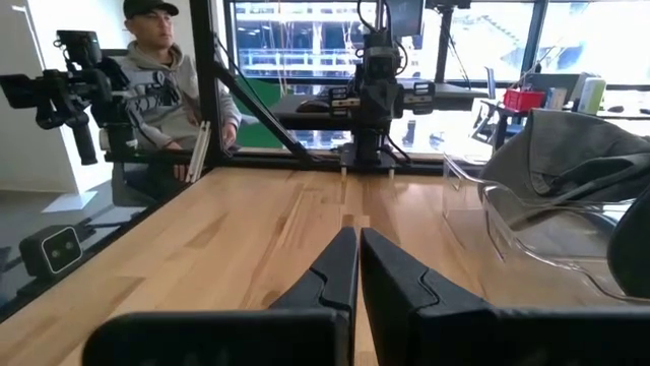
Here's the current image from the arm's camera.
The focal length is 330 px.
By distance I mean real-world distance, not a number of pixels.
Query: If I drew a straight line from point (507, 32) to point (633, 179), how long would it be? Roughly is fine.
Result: 367 cm.
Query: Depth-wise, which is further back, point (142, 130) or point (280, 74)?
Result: Point (280, 74).
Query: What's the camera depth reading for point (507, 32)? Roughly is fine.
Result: 336 cm.
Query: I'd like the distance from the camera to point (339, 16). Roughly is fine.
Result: 348 cm.
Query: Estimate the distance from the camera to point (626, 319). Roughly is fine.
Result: 4 cm.
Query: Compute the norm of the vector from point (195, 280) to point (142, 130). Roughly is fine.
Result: 61 cm.
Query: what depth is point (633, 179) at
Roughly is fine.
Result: 38 cm.
